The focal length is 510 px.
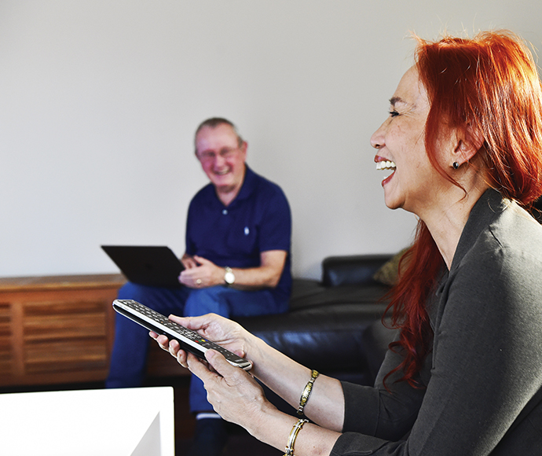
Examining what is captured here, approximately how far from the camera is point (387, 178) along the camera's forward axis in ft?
3.29

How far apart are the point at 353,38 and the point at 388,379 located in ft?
8.58

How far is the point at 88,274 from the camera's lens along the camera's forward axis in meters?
3.06

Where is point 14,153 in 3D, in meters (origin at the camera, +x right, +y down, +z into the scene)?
(-1.52, -0.44, 3.03)

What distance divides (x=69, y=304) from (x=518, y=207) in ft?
7.64

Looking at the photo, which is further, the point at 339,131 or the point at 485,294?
the point at 339,131

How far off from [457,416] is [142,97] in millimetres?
2801

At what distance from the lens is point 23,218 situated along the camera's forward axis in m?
3.07

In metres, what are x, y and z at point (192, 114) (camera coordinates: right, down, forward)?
(-0.48, -0.70, 3.13)

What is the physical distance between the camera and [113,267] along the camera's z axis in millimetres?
3131

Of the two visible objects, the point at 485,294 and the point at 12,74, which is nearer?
the point at 485,294

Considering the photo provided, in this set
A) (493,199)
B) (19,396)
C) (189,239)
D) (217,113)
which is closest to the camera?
(493,199)

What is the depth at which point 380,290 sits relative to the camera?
2766 millimetres

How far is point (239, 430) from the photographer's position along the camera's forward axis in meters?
2.06

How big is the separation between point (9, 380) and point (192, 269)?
1.21 metres

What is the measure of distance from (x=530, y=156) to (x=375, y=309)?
1.53 meters

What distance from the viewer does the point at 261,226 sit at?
244cm

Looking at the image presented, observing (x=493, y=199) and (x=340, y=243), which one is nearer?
(x=493, y=199)

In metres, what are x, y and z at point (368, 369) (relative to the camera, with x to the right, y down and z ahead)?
(0.39, 0.56, 2.02)

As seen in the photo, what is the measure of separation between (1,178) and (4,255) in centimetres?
45

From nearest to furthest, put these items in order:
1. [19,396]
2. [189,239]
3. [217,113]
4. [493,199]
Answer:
1. [493,199]
2. [19,396]
3. [189,239]
4. [217,113]

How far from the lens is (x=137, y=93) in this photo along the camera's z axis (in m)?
3.09

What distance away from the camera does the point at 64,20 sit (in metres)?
3.01
